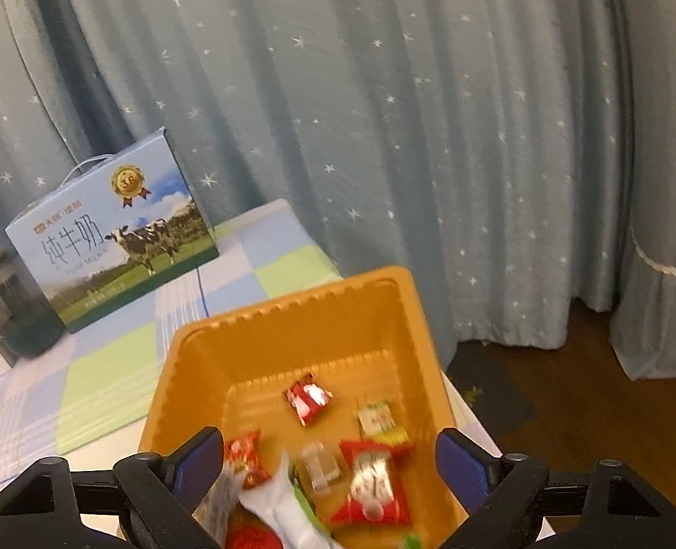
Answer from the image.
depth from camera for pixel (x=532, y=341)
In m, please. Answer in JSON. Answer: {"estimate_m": 1.232}
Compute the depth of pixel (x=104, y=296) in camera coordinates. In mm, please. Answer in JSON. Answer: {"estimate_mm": 582}
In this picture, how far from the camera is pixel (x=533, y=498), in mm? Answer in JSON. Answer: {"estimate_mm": 70}
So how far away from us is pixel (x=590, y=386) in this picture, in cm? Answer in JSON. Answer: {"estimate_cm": 109.3}
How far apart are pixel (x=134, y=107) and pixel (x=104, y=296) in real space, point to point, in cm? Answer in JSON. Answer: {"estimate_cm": 32.3}
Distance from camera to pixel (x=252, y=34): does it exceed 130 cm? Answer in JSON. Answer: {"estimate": false}
